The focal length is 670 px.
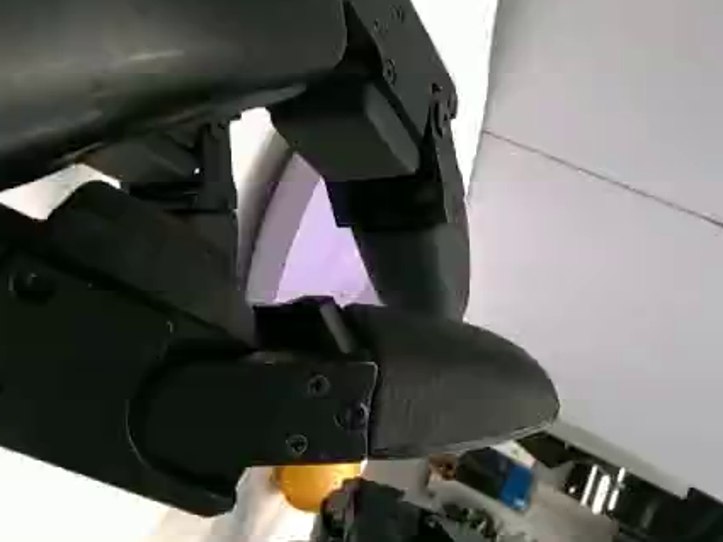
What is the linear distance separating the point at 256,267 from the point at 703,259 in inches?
19.76

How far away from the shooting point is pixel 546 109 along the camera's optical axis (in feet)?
2.060

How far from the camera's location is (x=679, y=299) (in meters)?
0.687

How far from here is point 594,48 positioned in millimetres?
557

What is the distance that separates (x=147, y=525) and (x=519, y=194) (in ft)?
1.708

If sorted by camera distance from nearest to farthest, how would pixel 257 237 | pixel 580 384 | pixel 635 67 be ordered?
pixel 257 237 < pixel 635 67 < pixel 580 384

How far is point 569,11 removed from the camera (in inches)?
21.39

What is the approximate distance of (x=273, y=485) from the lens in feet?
1.602

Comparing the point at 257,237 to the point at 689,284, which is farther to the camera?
the point at 689,284

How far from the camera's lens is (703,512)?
10.310 feet

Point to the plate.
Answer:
[313, 245]

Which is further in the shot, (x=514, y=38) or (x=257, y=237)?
(x=514, y=38)

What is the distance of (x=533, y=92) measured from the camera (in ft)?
2.045

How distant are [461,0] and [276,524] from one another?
0.419m

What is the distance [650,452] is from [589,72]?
52.9 cm

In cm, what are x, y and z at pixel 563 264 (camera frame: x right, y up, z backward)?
(22.3, 0.8, -74.4)

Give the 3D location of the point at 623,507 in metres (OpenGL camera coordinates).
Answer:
(1.293, -1.172, -3.361)

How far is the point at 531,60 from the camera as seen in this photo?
1.969 ft
